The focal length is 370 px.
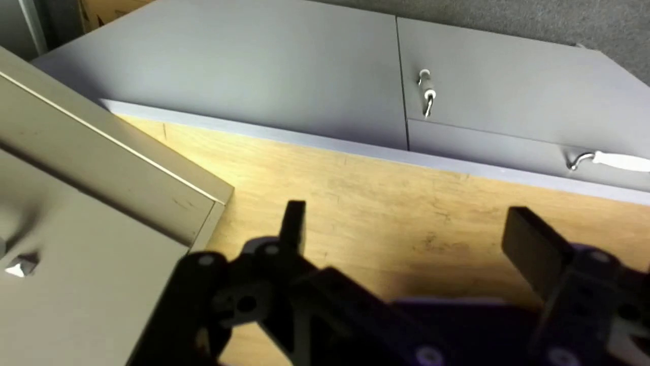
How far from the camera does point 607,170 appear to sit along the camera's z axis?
523 mm

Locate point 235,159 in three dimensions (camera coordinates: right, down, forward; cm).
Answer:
(-11.4, -3.1, 46.2)

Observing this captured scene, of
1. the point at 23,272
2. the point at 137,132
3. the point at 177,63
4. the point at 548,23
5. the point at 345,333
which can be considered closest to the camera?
the point at 345,333

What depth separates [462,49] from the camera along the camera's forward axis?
0.868 meters

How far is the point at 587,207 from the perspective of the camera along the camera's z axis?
1.567 ft

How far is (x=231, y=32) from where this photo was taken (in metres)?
0.746

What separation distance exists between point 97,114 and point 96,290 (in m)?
0.193

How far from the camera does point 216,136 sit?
44.2 cm

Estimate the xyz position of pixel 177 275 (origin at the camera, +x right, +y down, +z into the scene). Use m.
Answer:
(-0.040, 0.025, 0.101)

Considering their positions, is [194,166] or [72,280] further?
[194,166]

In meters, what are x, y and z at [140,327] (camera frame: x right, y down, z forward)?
(-0.172, 0.131, 0.344)

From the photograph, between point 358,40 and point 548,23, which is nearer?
point 358,40

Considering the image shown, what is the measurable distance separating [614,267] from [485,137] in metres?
0.474

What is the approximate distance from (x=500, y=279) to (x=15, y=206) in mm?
621

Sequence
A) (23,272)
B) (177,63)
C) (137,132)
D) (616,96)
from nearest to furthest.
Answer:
1. (23,272)
2. (137,132)
3. (177,63)
4. (616,96)

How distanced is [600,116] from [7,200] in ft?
2.773

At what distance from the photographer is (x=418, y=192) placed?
477mm

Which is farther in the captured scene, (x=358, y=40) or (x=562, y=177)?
(x=358, y=40)

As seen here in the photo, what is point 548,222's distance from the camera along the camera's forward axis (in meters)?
0.500

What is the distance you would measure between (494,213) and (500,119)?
19.2 cm

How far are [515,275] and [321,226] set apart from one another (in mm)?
314

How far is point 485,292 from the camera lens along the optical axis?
614mm

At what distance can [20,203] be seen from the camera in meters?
0.327
